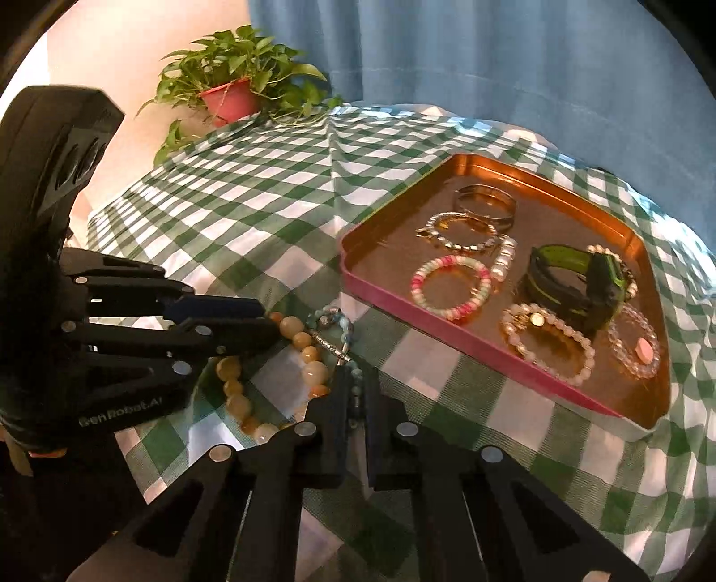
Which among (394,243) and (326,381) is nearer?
(326,381)

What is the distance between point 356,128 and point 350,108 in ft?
0.582

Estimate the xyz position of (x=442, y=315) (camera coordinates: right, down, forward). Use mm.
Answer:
(47, 6, 147)

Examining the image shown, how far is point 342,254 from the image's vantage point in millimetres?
171

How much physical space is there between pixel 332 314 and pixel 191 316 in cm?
7.9

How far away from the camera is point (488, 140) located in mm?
376

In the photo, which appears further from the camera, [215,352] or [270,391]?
[270,391]

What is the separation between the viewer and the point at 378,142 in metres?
0.358

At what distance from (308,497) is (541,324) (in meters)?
0.157

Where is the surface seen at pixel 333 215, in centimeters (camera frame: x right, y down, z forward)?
(-2.0, -7.5, 22.4)

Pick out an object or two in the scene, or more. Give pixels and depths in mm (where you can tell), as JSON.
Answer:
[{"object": "blue bead bracelet", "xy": [345, 331]}, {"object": "yellow beads", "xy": [290, 327], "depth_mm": 146}]

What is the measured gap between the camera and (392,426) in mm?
77

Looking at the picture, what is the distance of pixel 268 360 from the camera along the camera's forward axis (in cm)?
14.3

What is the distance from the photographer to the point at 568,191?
0.222 meters

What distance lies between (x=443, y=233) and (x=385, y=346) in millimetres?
112

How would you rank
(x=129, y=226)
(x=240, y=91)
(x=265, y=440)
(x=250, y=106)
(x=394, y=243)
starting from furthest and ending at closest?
(x=250, y=106)
(x=240, y=91)
(x=129, y=226)
(x=394, y=243)
(x=265, y=440)

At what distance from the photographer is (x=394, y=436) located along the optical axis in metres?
0.072

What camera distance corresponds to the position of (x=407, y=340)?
145 mm
